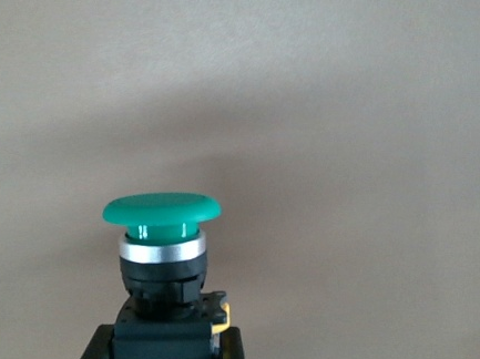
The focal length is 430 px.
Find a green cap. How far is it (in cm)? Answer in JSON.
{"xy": [155, 217], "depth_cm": 13.5}
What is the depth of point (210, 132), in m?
0.292
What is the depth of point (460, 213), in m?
0.302
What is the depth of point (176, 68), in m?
0.281
